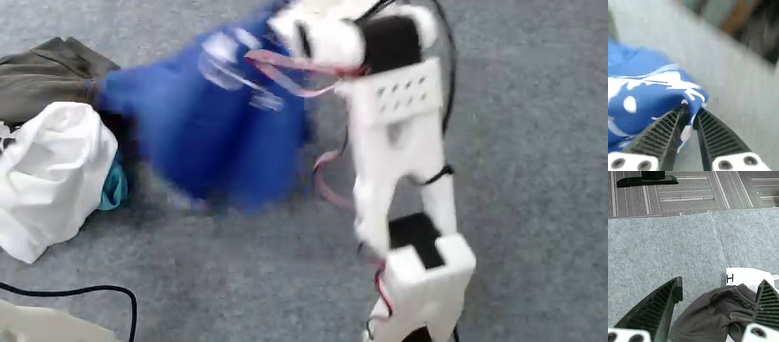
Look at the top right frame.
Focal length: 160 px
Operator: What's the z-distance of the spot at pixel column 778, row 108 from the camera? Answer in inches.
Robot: about 14.3 inches
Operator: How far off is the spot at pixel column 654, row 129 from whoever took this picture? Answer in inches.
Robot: about 3.9 inches
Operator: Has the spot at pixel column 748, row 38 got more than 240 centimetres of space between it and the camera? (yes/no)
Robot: no
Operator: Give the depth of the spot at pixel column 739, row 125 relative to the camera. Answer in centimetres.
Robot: about 33.5 centimetres
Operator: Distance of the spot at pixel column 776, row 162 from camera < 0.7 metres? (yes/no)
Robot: yes
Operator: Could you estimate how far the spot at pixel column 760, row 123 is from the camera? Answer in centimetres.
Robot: about 34.5 centimetres
